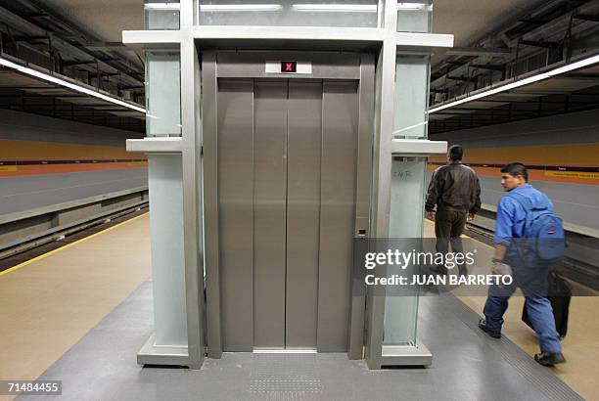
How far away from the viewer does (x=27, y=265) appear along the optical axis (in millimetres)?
5406

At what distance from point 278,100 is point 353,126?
63 centimetres

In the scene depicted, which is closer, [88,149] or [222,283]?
[222,283]

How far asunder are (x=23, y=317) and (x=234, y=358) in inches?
94.8

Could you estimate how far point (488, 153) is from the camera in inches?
419

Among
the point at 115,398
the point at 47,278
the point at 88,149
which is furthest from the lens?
the point at 88,149

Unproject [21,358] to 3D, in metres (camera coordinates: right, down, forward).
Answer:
(-2.27, 1.29, 2.92)

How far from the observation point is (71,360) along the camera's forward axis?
2889mm

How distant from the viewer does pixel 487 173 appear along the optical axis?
415 inches

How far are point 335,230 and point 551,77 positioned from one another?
381cm

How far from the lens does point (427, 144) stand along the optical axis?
102 inches

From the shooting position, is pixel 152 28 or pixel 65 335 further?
pixel 65 335

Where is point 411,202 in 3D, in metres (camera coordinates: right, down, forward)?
(0.90, 0.02, 2.87)

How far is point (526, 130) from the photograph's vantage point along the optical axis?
8.53 m

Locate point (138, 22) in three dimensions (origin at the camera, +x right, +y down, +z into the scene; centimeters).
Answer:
(-237, -263, 527)

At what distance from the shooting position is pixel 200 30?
2.49 meters

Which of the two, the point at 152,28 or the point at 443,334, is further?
the point at 443,334

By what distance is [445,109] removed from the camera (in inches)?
321

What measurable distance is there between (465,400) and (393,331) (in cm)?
69

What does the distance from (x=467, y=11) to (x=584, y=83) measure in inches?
75.2

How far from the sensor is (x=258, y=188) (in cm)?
286

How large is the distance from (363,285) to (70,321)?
9.65ft

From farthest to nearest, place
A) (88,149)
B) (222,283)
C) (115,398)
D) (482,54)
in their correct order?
(88,149) > (482,54) > (222,283) > (115,398)
